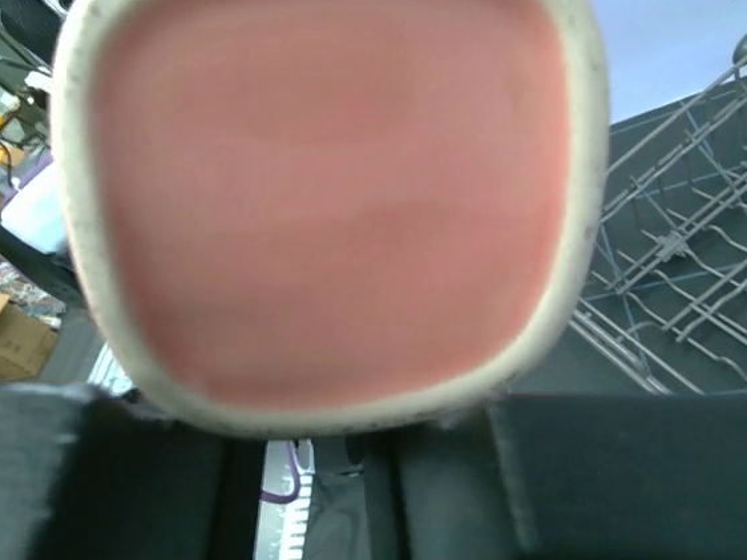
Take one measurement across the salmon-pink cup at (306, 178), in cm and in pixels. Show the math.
Physical size ≈ 6.2 cm
Edges: (64, 182), (604, 174)
Apparent size = √((604 − 64)² + (182 − 174)²) = 540 px
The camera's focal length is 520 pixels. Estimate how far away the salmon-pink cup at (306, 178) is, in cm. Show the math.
Depth = focal length × physical size ÷ apparent size = 520 × 6.2 ÷ 540 = 6.0 cm
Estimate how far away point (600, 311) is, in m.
0.45
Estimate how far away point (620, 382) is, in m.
0.41
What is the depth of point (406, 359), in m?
0.06
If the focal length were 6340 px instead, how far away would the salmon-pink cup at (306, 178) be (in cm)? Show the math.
Depth = focal length × physical size ÷ apparent size = 6340 × 6.2 ÷ 540 = 72.8 cm
